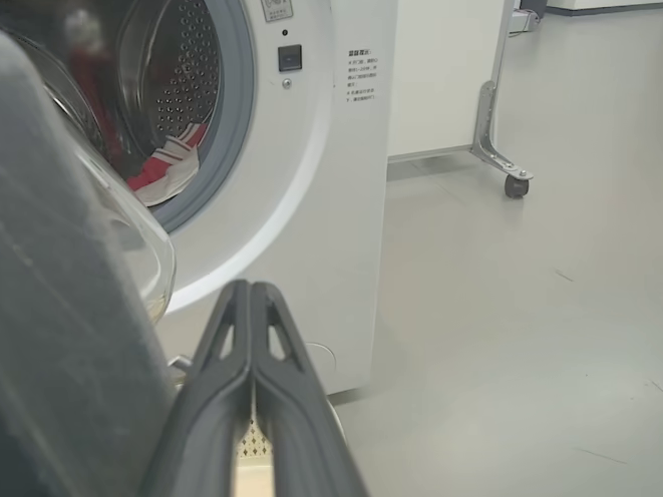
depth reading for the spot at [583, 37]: 108 in
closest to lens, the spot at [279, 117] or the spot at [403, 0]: the spot at [279, 117]
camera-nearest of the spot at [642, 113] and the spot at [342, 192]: the spot at [342, 192]
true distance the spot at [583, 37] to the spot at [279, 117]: 111 in
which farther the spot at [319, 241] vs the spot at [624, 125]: the spot at [624, 125]
